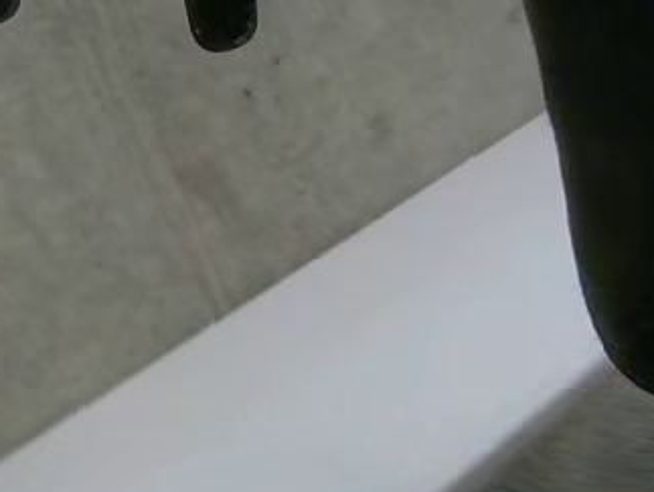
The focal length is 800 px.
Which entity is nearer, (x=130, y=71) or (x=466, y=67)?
(x=130, y=71)

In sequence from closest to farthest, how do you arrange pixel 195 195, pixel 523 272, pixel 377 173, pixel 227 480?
1. pixel 227 480
2. pixel 523 272
3. pixel 195 195
4. pixel 377 173

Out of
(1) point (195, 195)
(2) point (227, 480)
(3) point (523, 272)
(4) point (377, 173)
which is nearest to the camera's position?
(2) point (227, 480)

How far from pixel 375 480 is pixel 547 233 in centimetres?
26.1

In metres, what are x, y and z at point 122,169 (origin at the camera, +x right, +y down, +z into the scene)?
(-0.155, -0.058, 0.587)

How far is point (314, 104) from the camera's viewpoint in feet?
2.253

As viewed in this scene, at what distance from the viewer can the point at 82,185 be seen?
1.868 feet

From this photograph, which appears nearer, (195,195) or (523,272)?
(523,272)

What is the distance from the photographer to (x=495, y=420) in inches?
14.53

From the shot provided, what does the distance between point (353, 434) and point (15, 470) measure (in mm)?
252

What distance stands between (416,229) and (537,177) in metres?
0.111

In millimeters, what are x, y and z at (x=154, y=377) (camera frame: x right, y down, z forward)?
(-126, 97, 573)

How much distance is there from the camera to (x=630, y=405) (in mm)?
303

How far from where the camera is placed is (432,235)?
0.625 m

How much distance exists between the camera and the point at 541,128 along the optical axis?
2.642ft

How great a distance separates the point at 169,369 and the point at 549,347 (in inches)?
10.98

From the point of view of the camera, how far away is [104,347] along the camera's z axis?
0.583 meters

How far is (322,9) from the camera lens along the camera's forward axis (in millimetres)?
689

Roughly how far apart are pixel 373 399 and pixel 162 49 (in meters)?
0.330

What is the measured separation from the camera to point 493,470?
31.2 centimetres

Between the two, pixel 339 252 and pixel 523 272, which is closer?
pixel 523 272

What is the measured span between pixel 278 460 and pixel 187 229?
0.864 feet

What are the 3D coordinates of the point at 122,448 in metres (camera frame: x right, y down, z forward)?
(-0.126, 0.125, 0.480)
